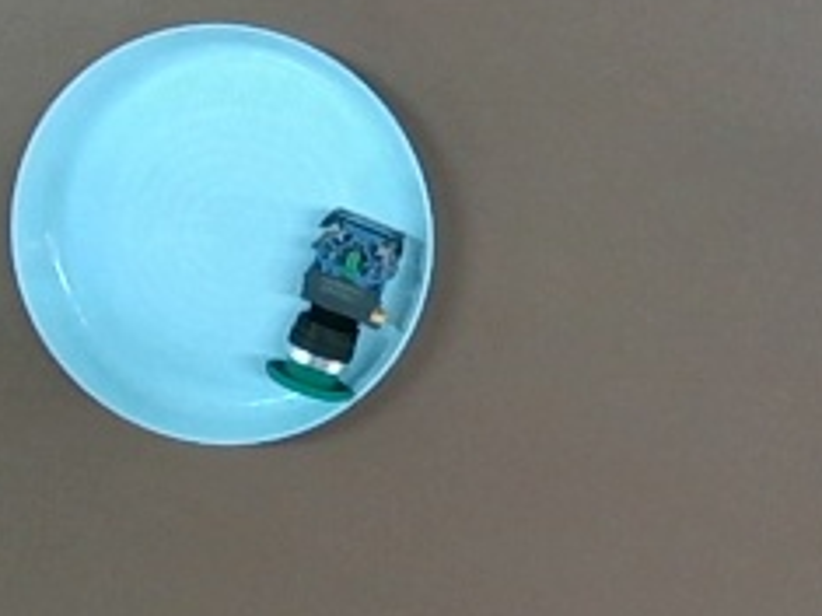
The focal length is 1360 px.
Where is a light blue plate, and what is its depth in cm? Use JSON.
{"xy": [180, 180], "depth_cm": 60.1}
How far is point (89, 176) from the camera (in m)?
0.601
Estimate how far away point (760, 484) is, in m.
0.613
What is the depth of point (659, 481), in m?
0.614
